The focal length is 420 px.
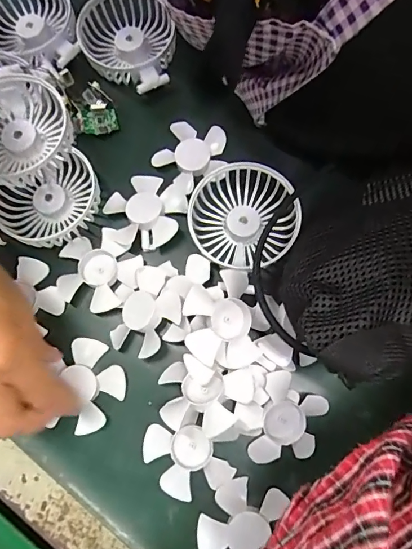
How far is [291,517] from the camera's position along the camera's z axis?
0.21 m

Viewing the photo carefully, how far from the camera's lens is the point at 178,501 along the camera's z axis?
317 millimetres

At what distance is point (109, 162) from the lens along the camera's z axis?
385 millimetres

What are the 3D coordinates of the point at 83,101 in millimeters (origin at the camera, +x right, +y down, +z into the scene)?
(-114, -162, 395)

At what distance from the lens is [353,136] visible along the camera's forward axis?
1.211ft

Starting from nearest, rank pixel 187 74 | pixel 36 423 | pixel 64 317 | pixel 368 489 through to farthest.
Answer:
1. pixel 368 489
2. pixel 36 423
3. pixel 64 317
4. pixel 187 74

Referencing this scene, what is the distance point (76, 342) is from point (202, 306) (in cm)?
11.2

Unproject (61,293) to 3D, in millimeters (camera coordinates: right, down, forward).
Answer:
(-122, 16, 358)

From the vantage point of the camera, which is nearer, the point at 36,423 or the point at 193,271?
the point at 36,423

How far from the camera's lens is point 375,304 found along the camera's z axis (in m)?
0.23

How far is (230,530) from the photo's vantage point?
12.05 inches

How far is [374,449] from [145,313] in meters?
0.19

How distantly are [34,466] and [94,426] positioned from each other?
0.06 metres

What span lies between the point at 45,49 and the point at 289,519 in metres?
0.41

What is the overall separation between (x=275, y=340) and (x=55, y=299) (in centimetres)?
18.4

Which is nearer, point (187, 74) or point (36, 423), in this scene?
point (36, 423)

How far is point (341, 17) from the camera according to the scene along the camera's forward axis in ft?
0.72

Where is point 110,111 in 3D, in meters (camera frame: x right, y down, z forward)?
(-0.088, -0.150, 0.388)

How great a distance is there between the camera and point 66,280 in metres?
0.36

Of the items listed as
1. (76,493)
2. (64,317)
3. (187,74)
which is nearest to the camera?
(76,493)

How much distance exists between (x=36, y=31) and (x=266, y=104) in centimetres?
25.0

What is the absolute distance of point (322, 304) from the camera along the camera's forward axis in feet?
0.80

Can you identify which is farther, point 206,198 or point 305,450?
point 206,198
